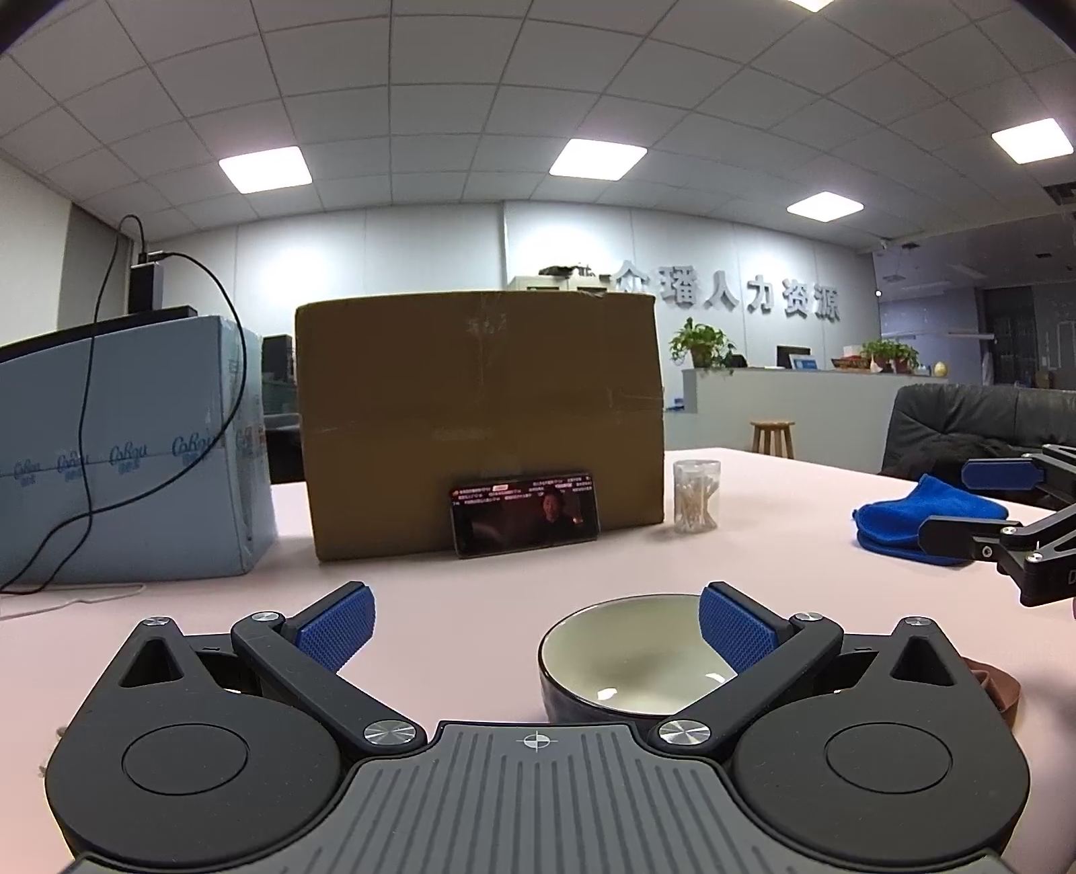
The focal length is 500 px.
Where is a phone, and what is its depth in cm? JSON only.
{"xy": [525, 513], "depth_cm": 54.2}
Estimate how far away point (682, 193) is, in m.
3.924
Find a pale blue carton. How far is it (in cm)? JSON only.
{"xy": [128, 458], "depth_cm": 40.6}
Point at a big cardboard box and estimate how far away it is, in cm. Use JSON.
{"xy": [478, 417], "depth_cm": 54.0}
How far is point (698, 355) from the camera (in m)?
3.074
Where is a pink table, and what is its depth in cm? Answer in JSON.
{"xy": [471, 592], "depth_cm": 42.7}
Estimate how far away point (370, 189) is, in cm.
348.8
